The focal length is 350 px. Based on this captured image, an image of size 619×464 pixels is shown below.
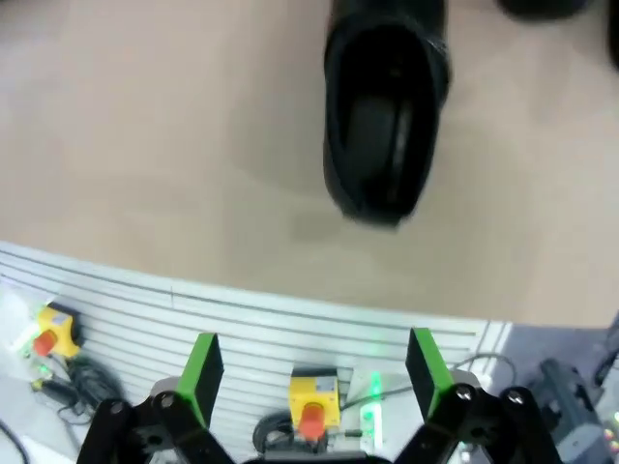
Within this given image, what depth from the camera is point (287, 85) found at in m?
0.26

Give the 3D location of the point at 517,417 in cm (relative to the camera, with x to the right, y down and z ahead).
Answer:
(6.2, 5.3, 8.3)

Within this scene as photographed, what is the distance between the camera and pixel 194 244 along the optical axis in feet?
1.06

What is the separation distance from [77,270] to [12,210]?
0.21m

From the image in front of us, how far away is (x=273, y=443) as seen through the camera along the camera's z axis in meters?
0.58

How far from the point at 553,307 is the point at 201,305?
47.4 centimetres

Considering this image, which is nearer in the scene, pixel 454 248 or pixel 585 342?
pixel 454 248

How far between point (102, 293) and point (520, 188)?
61.7 cm

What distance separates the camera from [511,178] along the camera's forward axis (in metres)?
0.27

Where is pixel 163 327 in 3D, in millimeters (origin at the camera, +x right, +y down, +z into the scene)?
(-241, 145, 539)

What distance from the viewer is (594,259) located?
29.1 cm

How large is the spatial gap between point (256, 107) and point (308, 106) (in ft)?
0.14

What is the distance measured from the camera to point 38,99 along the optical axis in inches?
10.92

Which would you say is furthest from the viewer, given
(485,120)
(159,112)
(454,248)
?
(454,248)

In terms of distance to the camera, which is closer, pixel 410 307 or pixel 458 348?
pixel 410 307

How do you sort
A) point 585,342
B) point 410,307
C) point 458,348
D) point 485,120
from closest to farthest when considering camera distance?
point 485,120
point 410,307
point 458,348
point 585,342

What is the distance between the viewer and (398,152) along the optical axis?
0.686 ft

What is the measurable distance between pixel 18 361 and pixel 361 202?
731mm

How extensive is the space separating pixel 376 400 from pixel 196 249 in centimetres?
38.1

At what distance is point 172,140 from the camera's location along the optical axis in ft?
0.94

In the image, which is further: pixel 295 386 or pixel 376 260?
pixel 295 386

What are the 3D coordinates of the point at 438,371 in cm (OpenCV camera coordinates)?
(4.5, 4.6, 11.0)

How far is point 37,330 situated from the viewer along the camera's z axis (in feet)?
1.80
